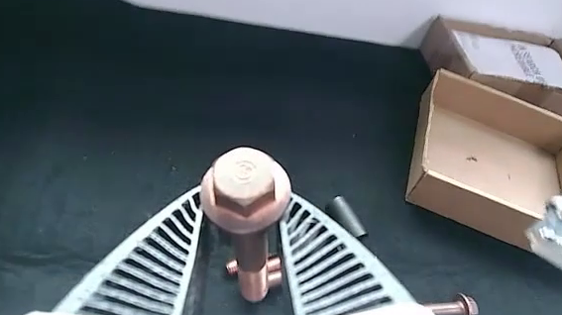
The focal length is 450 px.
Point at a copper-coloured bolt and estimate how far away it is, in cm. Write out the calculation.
Location: (464, 306)
Edges: (431, 303), (478, 307)
Apparent size = √((478 - 431)² + (307 - 303)²) = 47 px
True size ≈ 3.7 cm
Depth = focal length · true size / apparent size = 450 · 3.7 / 47 = 35.4 cm
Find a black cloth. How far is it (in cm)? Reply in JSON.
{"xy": [109, 100], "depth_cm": 43.5}
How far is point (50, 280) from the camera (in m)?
0.304
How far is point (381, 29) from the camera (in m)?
0.631
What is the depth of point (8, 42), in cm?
46.6
